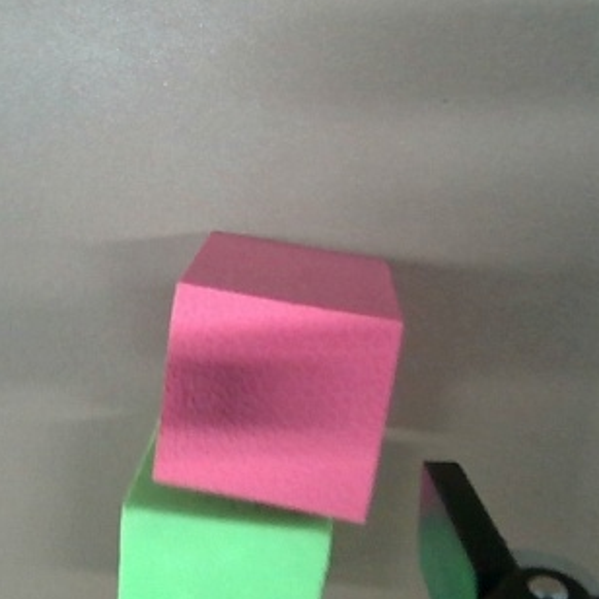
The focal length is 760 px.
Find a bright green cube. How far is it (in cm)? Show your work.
Location: (218, 586)
Edges: (119, 554), (327, 564)
Size in the image = √((327 - 119)² + (564 - 554)²) = 208 px
Real size ≈ 6.0 cm
Depth = focal length × real size / size in the image = 760 × 6.0 / 208 = 21.9 cm
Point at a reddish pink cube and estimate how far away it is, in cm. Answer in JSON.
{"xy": [282, 370], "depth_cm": 20.0}
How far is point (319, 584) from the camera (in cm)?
21.2
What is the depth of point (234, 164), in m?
0.247
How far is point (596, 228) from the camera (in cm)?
23.9
